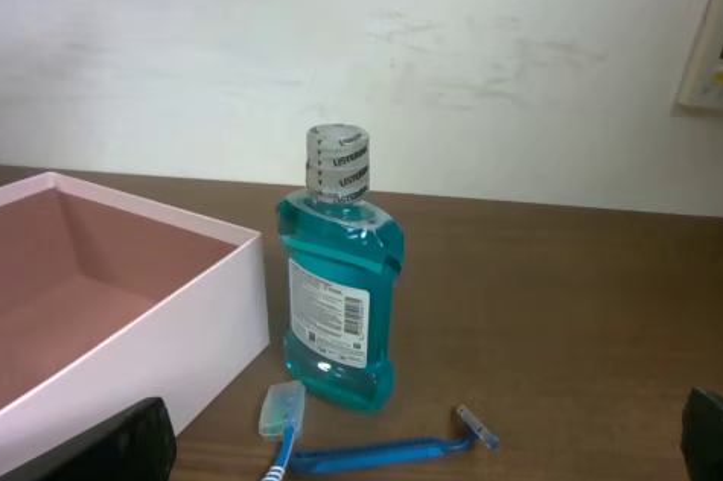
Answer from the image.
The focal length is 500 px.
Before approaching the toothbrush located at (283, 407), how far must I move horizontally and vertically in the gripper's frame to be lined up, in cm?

left: 7.8 centimeters, down: 14.5 centimeters

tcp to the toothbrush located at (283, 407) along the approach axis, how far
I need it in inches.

6.3 inches

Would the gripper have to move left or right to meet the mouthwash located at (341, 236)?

left

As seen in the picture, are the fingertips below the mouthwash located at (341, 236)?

yes

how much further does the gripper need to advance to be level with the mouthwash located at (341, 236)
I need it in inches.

6.3 inches

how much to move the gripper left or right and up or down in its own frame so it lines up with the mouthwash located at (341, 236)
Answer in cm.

left: 3.6 centimeters, down: 3.1 centimeters

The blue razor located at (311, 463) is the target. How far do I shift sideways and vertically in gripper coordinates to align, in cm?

left: 5.5 centimeters, down: 15.0 centimeters

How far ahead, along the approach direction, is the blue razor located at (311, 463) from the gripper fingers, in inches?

4.8 inches

